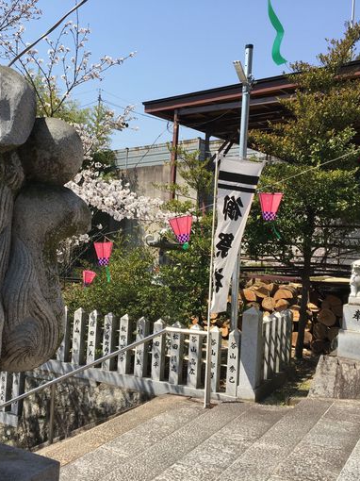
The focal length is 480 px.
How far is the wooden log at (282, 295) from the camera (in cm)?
902.3
